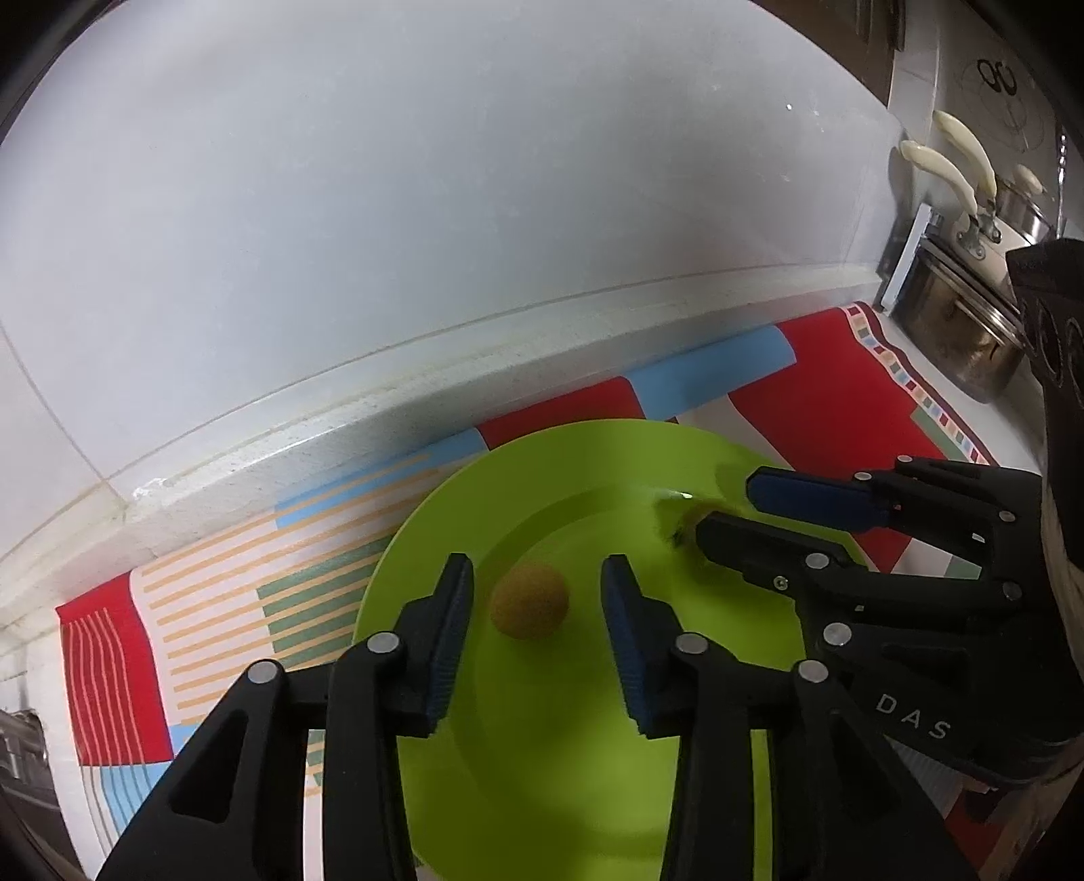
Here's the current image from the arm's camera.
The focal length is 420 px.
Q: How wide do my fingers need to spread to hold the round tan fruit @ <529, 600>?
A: 2.8 cm
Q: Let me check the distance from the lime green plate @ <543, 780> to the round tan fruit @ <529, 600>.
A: 6.6 cm
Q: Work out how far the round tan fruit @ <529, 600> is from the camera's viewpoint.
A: 13.5 cm
